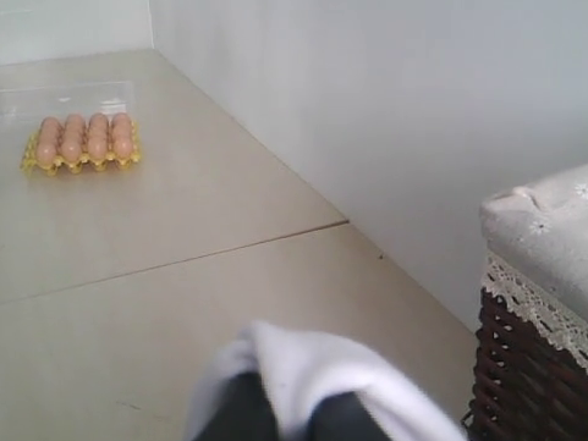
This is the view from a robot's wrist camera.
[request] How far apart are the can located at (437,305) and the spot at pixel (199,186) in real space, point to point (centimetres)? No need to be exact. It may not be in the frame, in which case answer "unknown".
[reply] unknown
